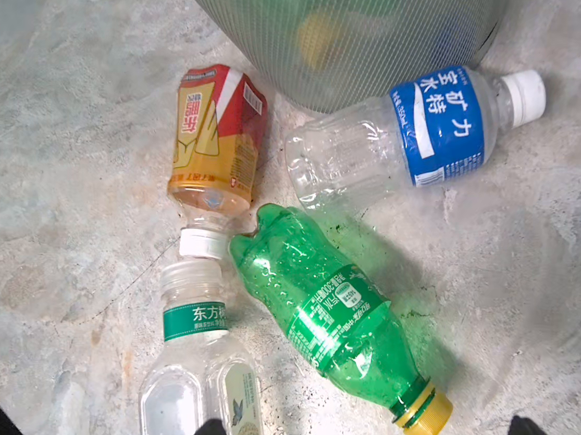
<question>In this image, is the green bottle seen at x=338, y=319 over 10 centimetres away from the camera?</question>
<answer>yep</answer>
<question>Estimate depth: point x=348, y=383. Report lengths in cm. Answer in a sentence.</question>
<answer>In camera coordinates, point x=348, y=383 has a depth of 18.7 centimetres.</answer>
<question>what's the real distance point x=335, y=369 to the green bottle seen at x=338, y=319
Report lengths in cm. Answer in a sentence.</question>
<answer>The direct distance between point x=335, y=369 and the green bottle seen at x=338, y=319 works out to 2.6 centimetres.</answer>
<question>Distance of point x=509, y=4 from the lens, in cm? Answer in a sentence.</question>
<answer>Along the camera's viewing axis, point x=509, y=4 is 25.2 centimetres out.</answer>
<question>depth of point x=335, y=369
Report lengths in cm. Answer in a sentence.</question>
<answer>Point x=335, y=369 sits 18.7 centimetres from the camera.</answer>
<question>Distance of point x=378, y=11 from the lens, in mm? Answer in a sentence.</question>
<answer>Seen from the camera, point x=378, y=11 lies at a depth of 183 millimetres.</answer>
